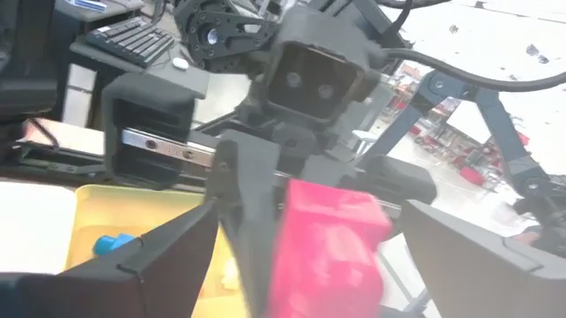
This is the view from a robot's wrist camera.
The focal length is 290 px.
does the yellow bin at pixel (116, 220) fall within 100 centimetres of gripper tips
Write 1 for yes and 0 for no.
1

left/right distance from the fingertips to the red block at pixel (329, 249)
right 0.2 centimetres

